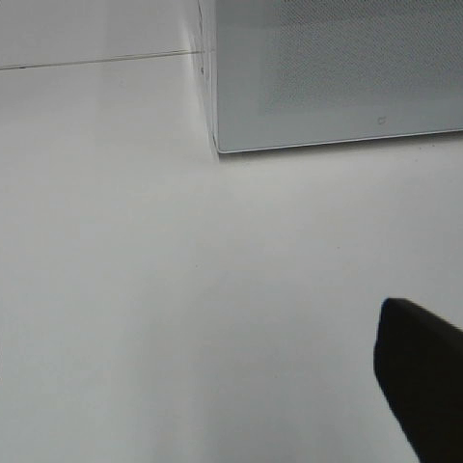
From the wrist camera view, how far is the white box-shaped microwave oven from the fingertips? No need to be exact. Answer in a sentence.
I estimate 37 cm.
